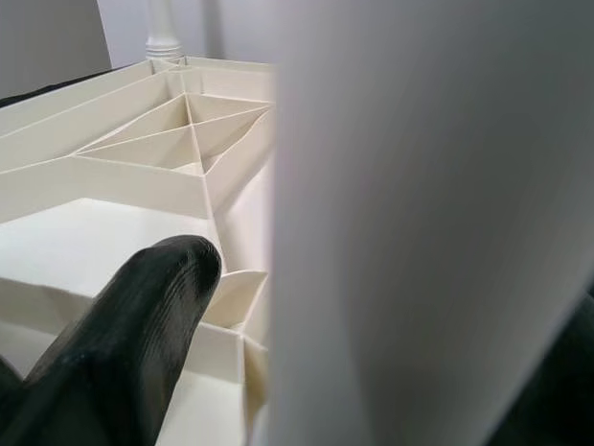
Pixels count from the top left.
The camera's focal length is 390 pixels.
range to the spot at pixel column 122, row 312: 6.3 centimeters.
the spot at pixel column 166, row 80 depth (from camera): 46.0 centimeters.
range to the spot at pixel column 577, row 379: 6.4 centimeters.
